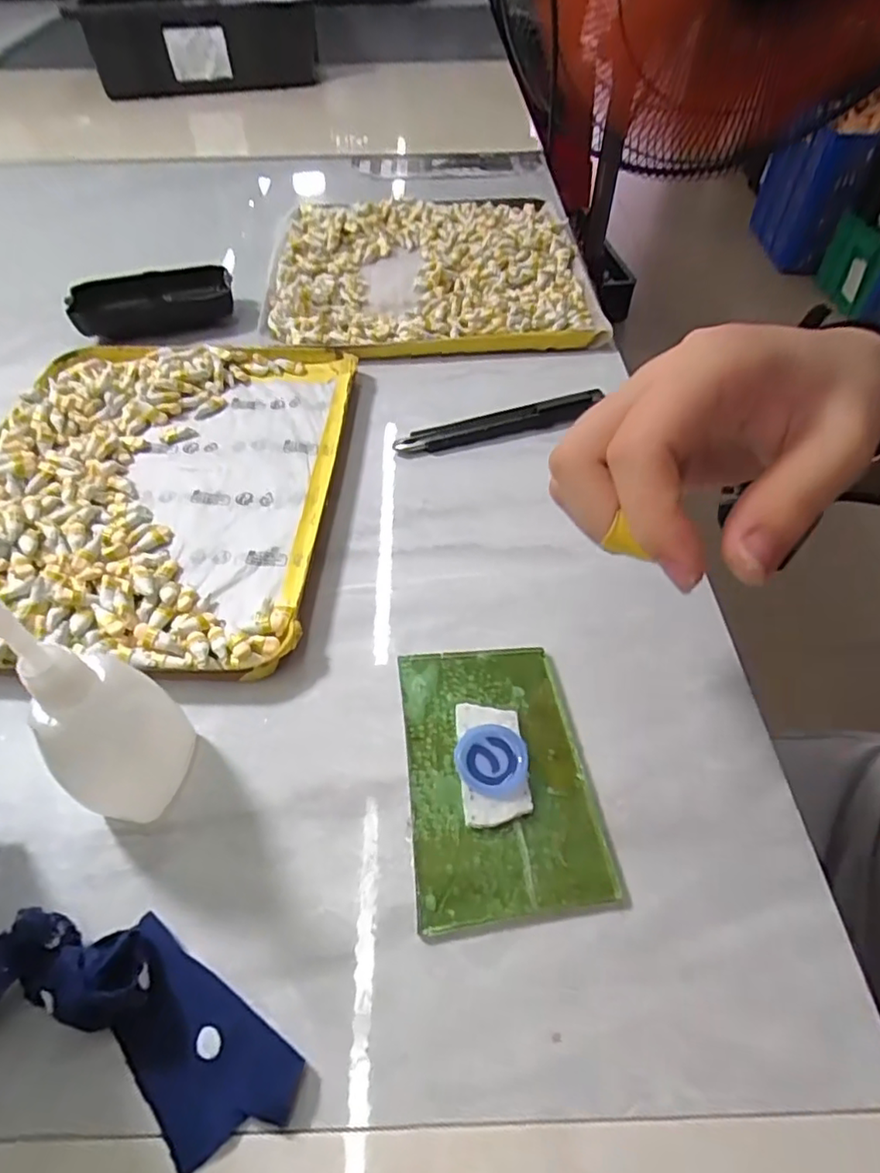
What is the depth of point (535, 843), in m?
0.231
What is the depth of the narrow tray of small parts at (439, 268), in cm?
47.9
